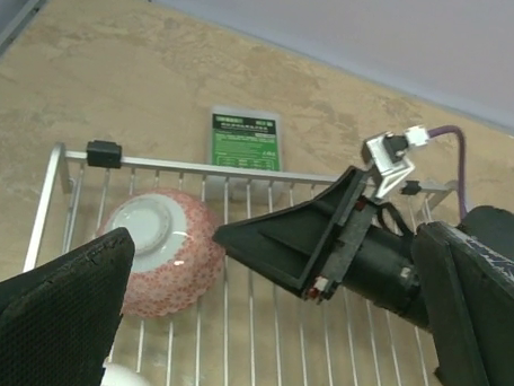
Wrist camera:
### Side of the rack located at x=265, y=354 with respect to the end effector: left or right?
Left.

### How deep is the rack relative to the fingertips, in the gripper's pointing direction (meters)? Roughly is fine.
Roughly 0.09 m.

